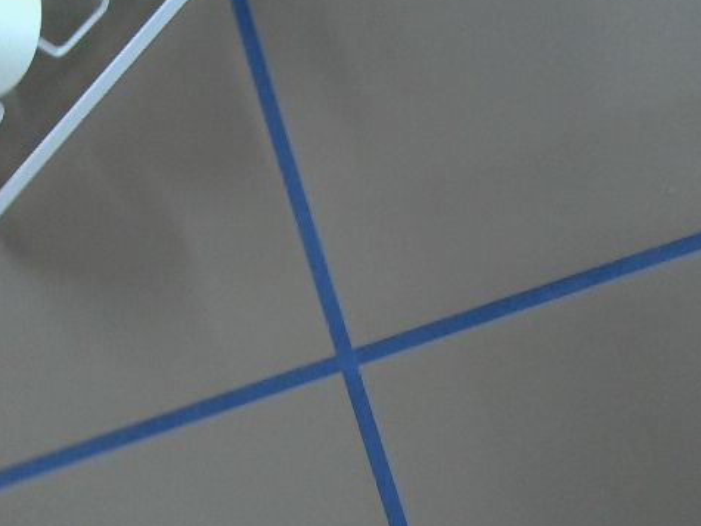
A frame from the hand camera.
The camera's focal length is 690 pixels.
Tell me if the spot at pixel (369,458) is beyond 20cm from the camera. Yes or no?
Answer: Yes
I'd like the distance from the camera to the spot at pixel (360,188). Give it in cm. Reply in plain English.
Answer: In this image, the depth of the spot at pixel (360,188) is roughly 39.8cm.
For this image, determine the depth of the spot at pixel (191,201). Give it in cm. Reply in plain English.
Answer: The camera sees the spot at pixel (191,201) at a depth of 40.5cm.
Would you say the spot at pixel (408,42) sits under 20cm away from the camera? Yes or no?
Answer: No
What's the camera depth reading for the spot at pixel (402,234) in cm? Reply in plain English.
Answer: The z-distance from the camera to the spot at pixel (402,234) is 39.4cm.
Depth to the spot at pixel (626,340), please. Give it in cm. Reply in plain English.
Answer: The spot at pixel (626,340) appears at a camera distance of 37.8cm.
Give an estimate of the distance between the spot at pixel (369,458) and the spot at pixel (238,420). Give it in cm. Reply in plain English.
Answer: Measured in 3D, the distance from the spot at pixel (369,458) to the spot at pixel (238,420) is 7.7cm.
